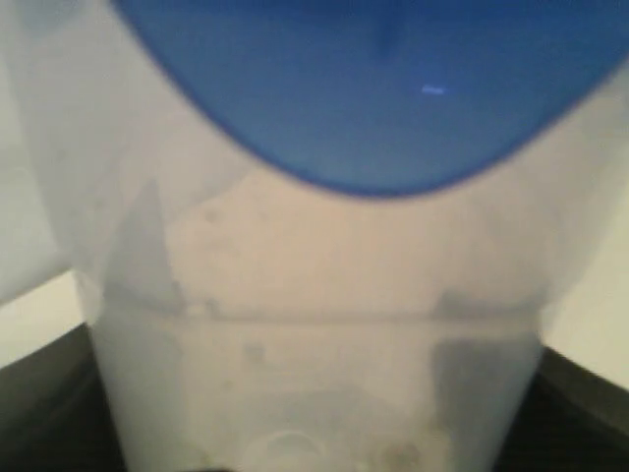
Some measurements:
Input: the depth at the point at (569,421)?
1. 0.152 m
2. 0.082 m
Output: 2
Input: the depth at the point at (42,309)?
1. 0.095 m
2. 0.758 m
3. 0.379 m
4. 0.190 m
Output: 3
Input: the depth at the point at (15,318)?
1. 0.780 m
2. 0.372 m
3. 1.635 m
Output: 2
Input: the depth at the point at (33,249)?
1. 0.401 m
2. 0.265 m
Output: 1
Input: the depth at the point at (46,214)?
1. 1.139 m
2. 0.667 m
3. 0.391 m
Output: 3
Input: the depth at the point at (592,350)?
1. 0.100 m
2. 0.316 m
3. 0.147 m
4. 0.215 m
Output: 2
